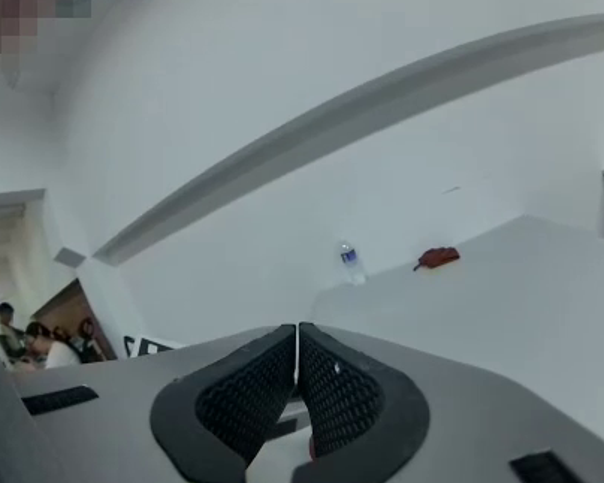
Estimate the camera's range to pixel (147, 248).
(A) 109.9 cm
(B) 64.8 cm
A
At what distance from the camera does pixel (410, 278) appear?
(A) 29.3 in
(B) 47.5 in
A
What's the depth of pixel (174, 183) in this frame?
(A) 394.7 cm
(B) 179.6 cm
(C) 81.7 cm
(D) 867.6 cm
C
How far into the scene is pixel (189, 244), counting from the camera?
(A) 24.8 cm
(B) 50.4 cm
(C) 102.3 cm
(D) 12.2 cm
C
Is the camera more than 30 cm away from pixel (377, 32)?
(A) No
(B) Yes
B
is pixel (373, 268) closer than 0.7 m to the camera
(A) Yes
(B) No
B
